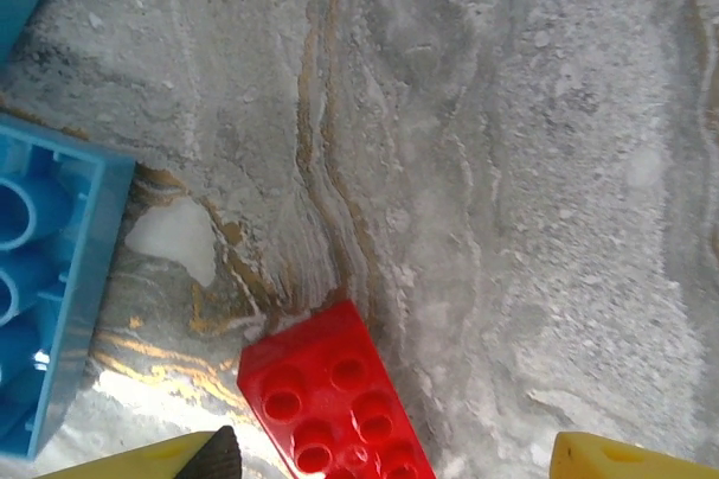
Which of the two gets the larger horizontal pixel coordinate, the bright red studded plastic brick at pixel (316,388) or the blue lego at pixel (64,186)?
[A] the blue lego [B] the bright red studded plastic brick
B
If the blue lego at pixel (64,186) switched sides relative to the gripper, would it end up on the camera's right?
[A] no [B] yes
B
